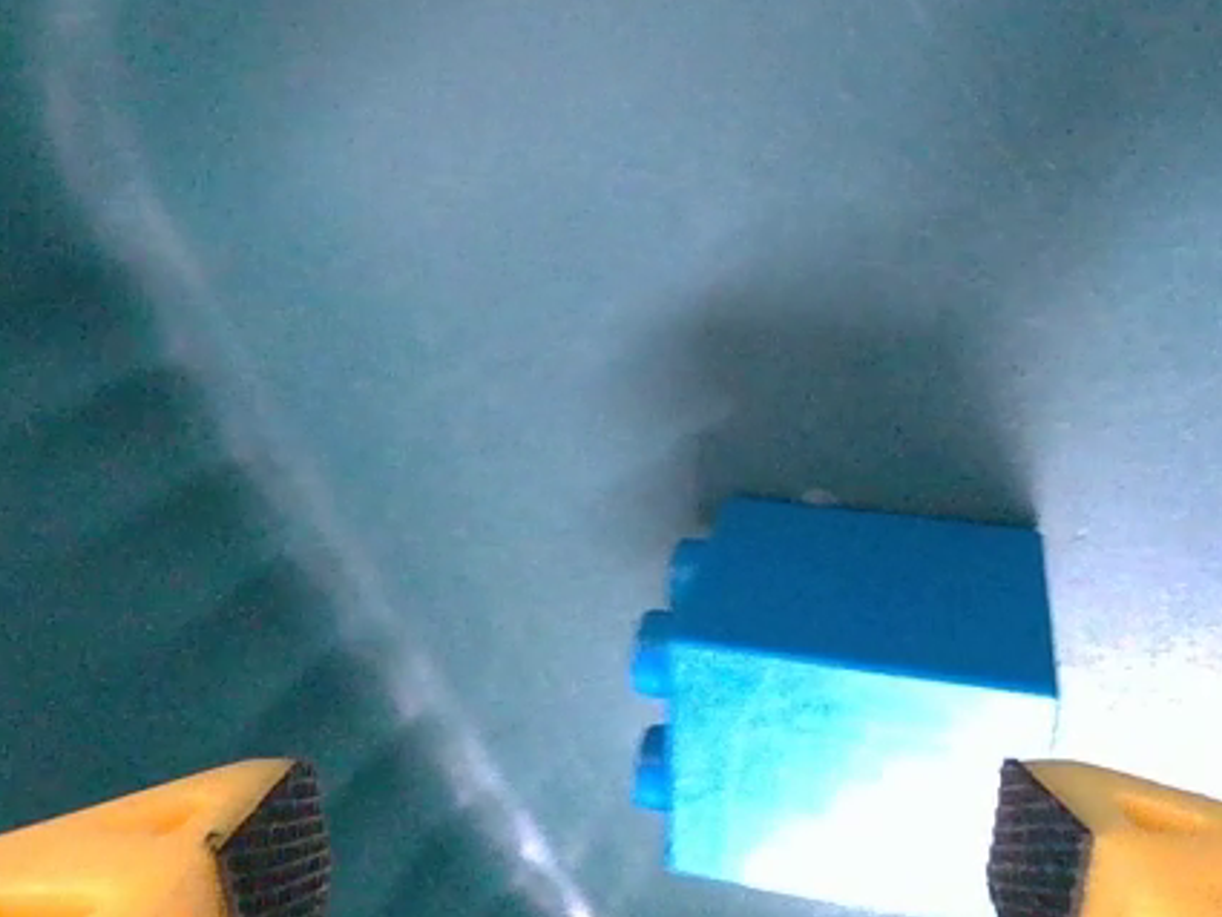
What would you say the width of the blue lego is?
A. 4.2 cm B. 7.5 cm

A

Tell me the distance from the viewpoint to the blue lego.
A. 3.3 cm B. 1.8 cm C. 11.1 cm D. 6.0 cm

C

